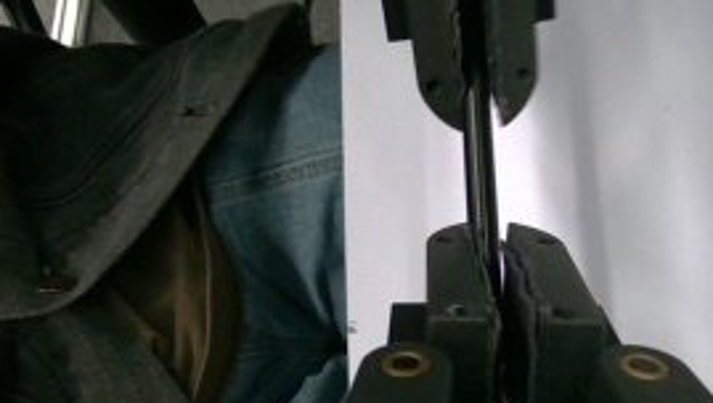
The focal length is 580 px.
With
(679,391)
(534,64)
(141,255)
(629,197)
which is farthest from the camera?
(141,255)

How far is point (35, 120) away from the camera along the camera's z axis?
0.316 metres

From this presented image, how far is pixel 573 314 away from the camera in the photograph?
0.069m

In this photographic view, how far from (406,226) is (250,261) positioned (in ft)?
0.476

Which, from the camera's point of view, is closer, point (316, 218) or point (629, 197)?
point (629, 197)

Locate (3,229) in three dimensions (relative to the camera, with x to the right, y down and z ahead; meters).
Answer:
(-0.138, 0.012, 0.246)

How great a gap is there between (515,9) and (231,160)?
242 millimetres

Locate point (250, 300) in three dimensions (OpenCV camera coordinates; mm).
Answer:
(-52, 50, 296)

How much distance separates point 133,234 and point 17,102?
0.399ft

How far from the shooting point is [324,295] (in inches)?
11.94

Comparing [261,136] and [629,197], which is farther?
[261,136]

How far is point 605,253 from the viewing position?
0.509 feet

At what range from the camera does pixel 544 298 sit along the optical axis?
0.239 ft

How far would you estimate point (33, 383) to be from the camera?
9.71 inches

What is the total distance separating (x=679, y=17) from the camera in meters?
0.170

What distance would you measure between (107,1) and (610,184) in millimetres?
402

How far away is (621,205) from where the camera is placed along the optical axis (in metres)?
0.158

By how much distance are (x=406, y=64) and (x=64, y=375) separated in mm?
185

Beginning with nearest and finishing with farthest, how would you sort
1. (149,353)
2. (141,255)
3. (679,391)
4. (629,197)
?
(679,391) → (629,197) → (149,353) → (141,255)

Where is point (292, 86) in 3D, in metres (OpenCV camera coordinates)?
(-0.033, -0.062, 0.320)

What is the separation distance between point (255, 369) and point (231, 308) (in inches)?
1.38

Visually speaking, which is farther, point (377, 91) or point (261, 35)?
point (261, 35)

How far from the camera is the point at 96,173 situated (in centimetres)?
29.3
